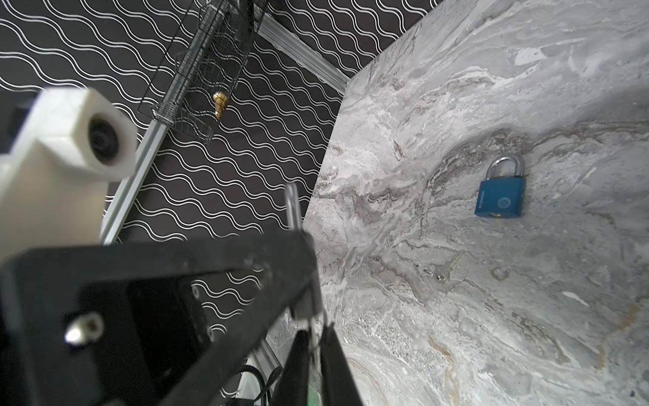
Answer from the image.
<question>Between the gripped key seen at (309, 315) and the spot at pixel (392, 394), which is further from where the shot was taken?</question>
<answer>the spot at pixel (392, 394)</answer>
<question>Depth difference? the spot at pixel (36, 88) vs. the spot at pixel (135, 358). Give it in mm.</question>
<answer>about 372mm</answer>
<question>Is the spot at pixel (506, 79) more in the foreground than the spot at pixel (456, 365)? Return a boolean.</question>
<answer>false</answer>
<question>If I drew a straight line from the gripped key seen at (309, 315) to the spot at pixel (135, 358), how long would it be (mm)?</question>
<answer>about 52mm</answer>
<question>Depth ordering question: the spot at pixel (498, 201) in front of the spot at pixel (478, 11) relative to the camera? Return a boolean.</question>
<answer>true</answer>
